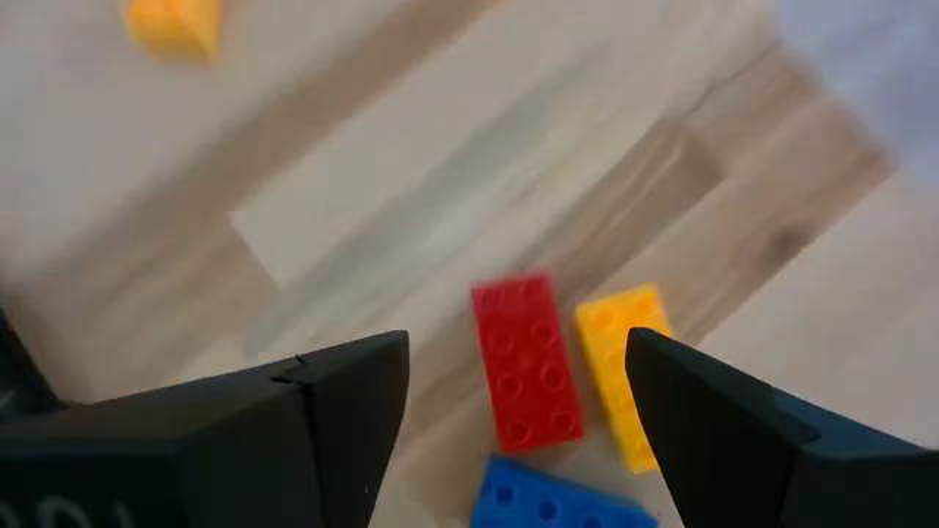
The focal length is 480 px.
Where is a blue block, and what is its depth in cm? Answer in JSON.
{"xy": [530, 499], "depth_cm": 18.4}
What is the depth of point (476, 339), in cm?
21.4
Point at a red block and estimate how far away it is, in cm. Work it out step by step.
Position in the image: (536, 405)
Edges: (510, 277), (543, 444)
Size in the image = sqrt((543 - 510)**2 + (444 - 277)**2) = 170 px
Physical size ~ 6.8 cm
Depth = focal length * physical size / size in the image = 480 * 6.8 / 170 = 19.2 cm
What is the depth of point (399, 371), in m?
0.10
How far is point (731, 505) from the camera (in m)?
0.07
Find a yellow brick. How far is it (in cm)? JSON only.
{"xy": [173, 24], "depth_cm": 22.3}
